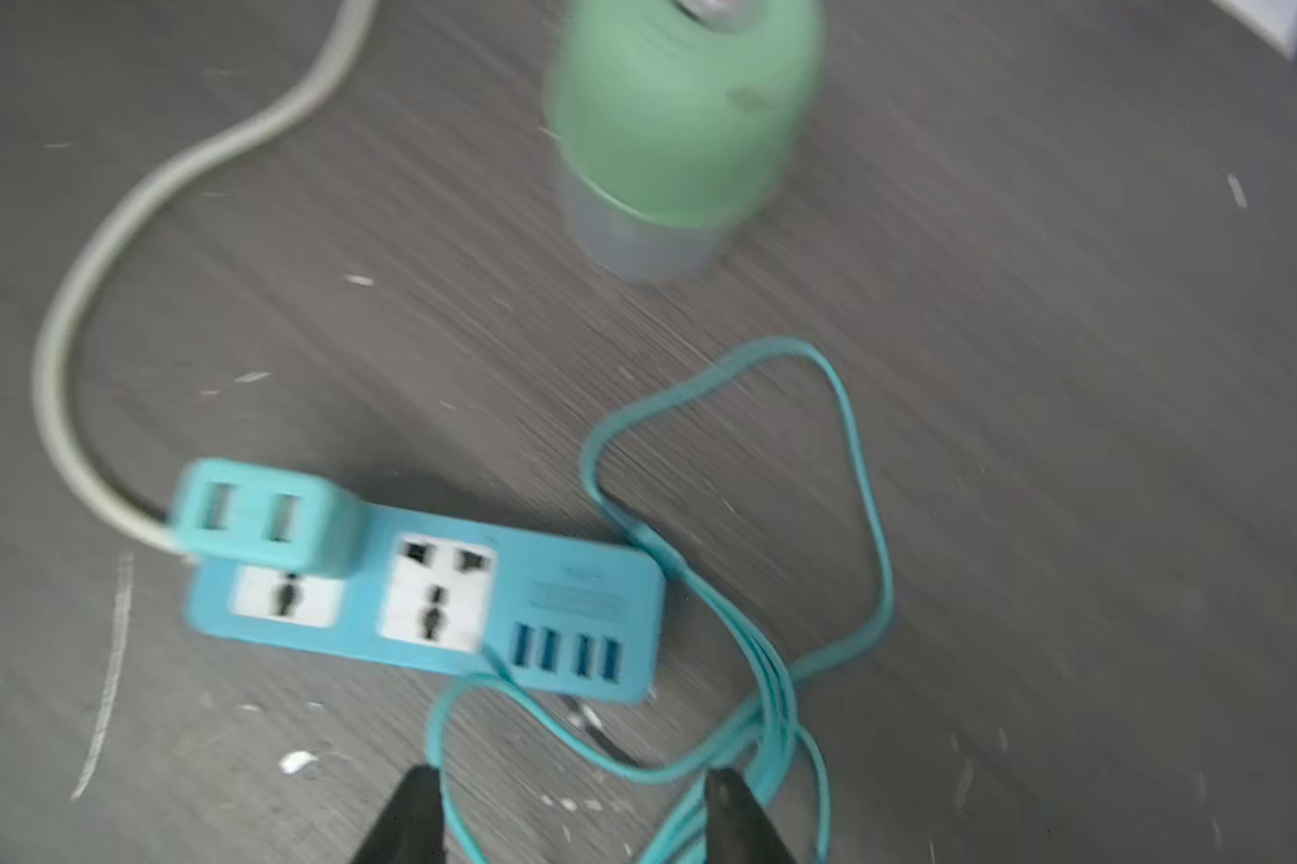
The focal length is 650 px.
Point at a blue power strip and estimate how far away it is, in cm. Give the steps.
Pixel: (324, 572)
Edge pixels: (179, 540), (661, 624)
Apparent span = sqrt((661 - 179)^2 + (624 - 540)^2) = 489 px
Physical span ≈ 14.9 cm
Depth = focal length * physical span / apparent span = 650 * 14.9 / 489 = 19.8 cm
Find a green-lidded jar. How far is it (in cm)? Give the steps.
Pixel: (687, 69)
Edge pixels: (557, 60), (801, 122)
Apparent span = sqrt((801 - 557)^2 + (122 - 60)^2) = 252 px
Physical span ≈ 8.0 cm
Depth = focal length * physical span / apparent span = 650 * 8.0 / 252 = 20.6 cm
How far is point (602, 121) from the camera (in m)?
0.210
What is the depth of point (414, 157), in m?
0.298
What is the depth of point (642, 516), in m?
0.267
